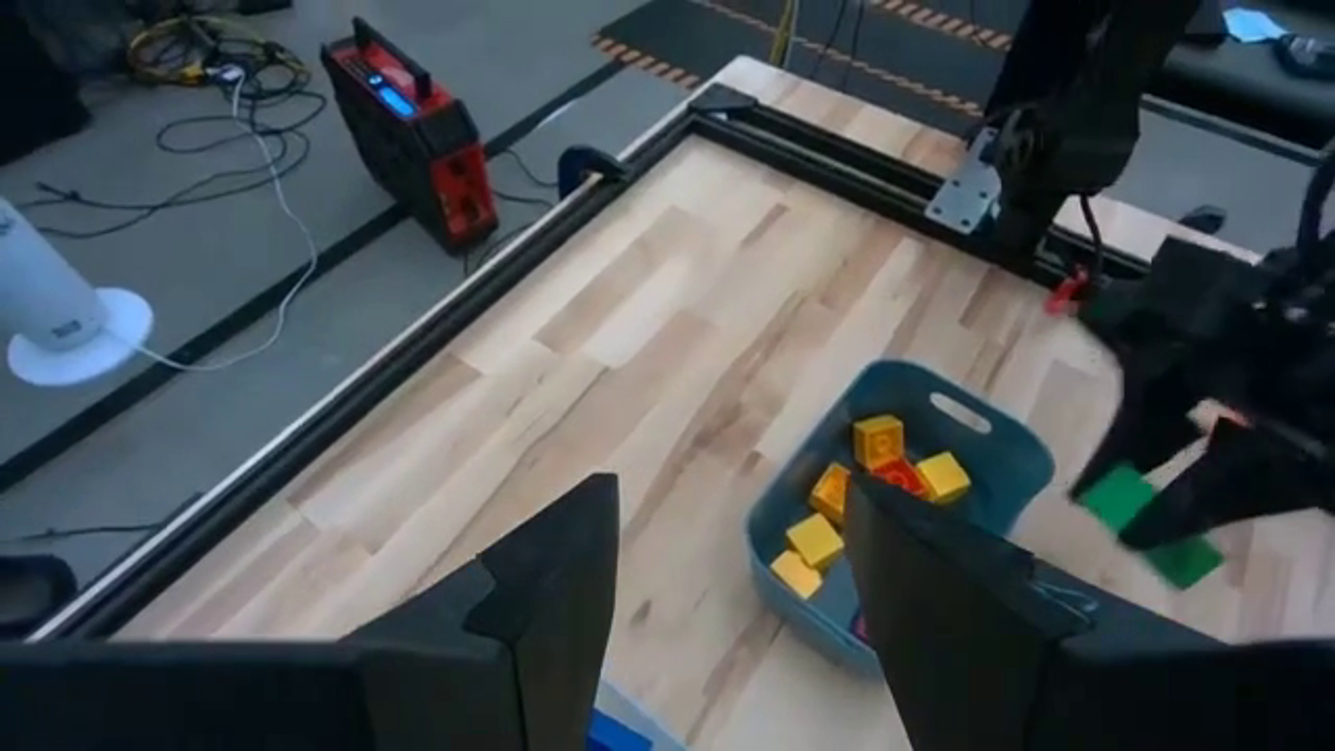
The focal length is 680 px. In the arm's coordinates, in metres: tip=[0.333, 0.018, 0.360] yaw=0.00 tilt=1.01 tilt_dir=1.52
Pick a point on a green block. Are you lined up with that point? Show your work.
Green block: pixel (1117, 495)
Going straight down, the gripper lands: below the image
Error right in the image ≈ 0.220 m
Error up in the image ≈ 0.105 m
Image right, in the arm's axes = (cos(yaw), sin(yaw)) = (cos(0.00), sin(0.00)) = (1.000, 0.000)
Image up, in the arm's axes = (-sin(yaw), cos(yaw)) = (0.000, 1.000)
Move = error right * image right + error up * image up = 0.220 * (1.000, 0.000) + 0.105 * (0.000, 1.000) = (0.220, 0.105) m
Goal = tip + move = (0.333, 0.018) + (0.220, 0.105) = (0.553, 0.123) m
Length of the move = sqrt(0.220^2 + 0.105^2) = 0.244 m
Lined up (within 0.02 m)? 0.244 >= 0.02, so no
